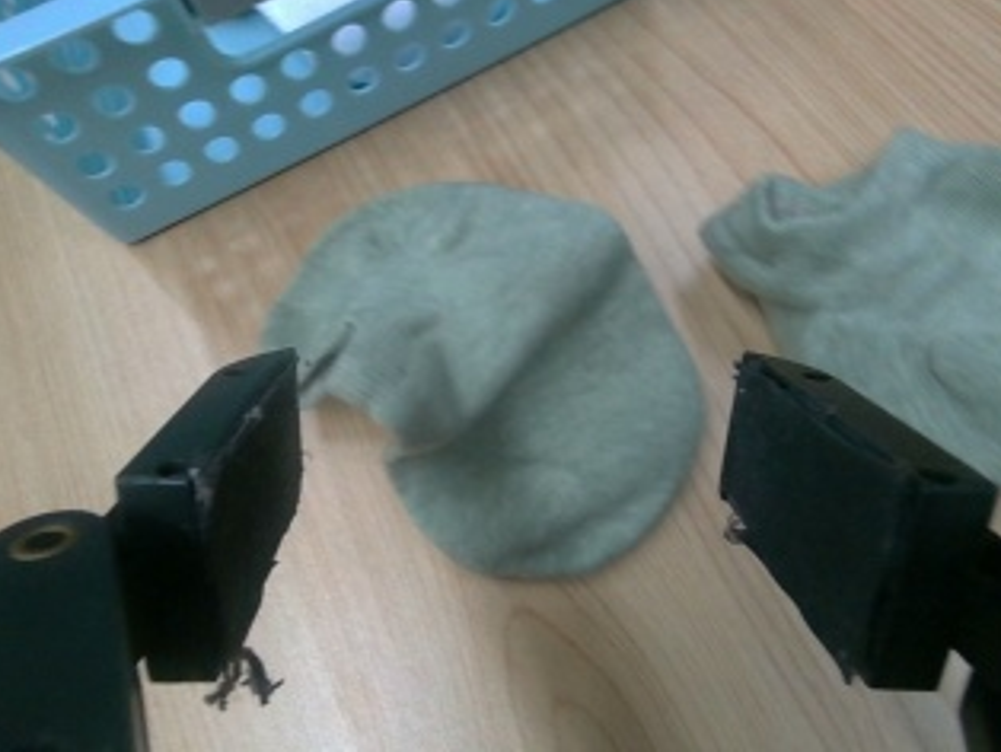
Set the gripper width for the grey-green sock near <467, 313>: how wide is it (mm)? About 78 millimetres
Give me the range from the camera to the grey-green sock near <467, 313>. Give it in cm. About 15.6 centimetres
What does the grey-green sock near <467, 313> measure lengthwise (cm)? About 11.4 centimetres
